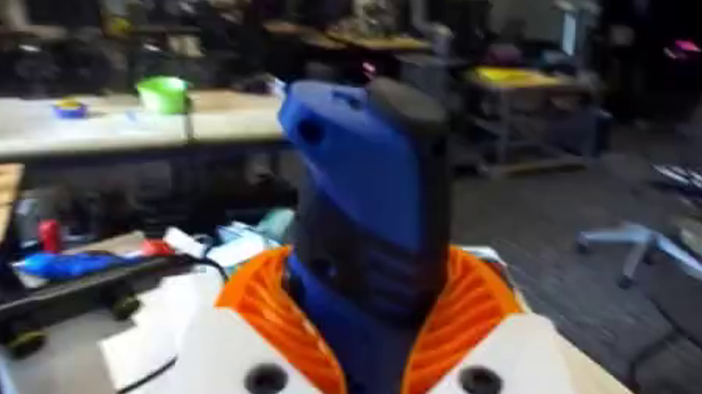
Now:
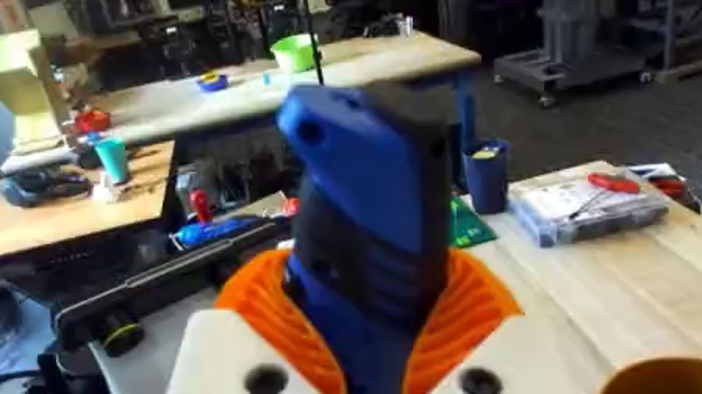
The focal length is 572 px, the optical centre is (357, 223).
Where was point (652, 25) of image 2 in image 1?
[491, 126]
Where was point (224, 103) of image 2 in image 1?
[82, 133]
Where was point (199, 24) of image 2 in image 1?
[58, 46]
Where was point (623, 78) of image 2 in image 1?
[464, 169]
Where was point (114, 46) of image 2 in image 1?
out of view
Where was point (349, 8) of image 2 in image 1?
[221, 59]
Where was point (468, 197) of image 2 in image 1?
hidden
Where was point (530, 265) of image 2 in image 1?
hidden
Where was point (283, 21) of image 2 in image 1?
[152, 59]
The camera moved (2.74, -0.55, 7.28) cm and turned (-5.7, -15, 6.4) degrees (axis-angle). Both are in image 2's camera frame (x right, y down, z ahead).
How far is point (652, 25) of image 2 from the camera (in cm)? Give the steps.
Match in image 1: (491, 126)
Lens distortion: small
With the camera's turn undone = (491, 126) rotated by (5.7, 15, -6.4) degrees = (652, 27)
Disparity in y = 27 - 25 = 2 px, too small to triangulate
Depth ~ 387.9 cm
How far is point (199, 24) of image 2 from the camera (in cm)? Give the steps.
Match in image 1: (58, 46)
Lens distortion: small
With the camera's turn undone = (58, 46) rotated by (5.7, 15, -6.4) degrees = (204, 27)
Disparity in x = 204 - 199 = 5 px, too small to triangulate
Depth ~ 416.2 cm
